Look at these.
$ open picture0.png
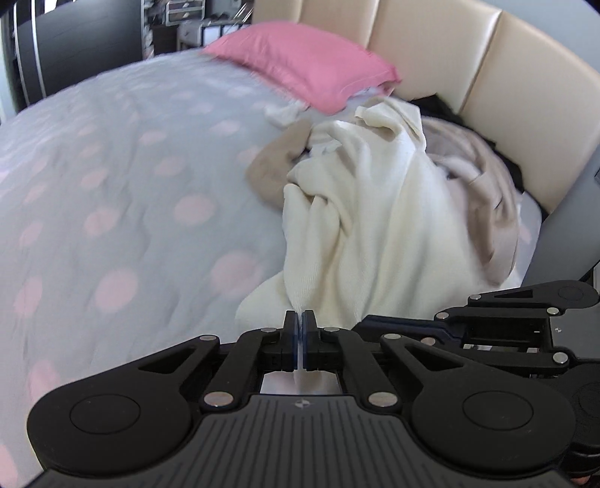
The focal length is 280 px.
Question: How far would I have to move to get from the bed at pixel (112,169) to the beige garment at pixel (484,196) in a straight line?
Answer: I get 68.4 centimeters.

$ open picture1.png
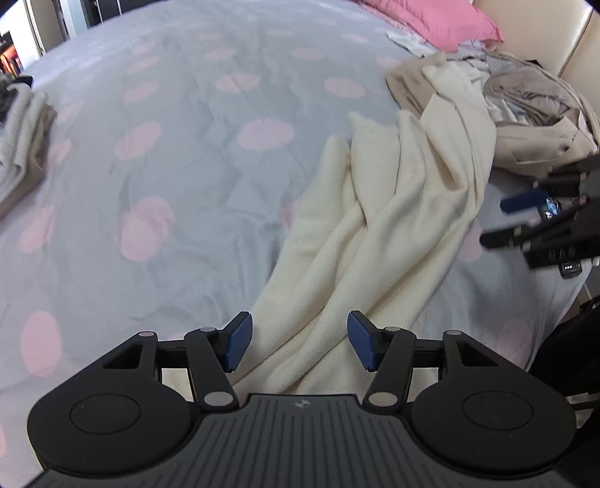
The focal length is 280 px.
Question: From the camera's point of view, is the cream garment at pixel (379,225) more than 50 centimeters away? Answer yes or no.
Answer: No

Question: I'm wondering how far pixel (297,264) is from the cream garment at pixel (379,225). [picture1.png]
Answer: Looks like 7.1 centimeters.

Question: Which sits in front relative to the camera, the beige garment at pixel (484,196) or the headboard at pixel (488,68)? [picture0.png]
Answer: Should be the beige garment.

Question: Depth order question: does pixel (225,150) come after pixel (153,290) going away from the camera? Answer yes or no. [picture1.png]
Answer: Yes

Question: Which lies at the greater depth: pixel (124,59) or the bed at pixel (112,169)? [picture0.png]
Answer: Probably pixel (124,59).

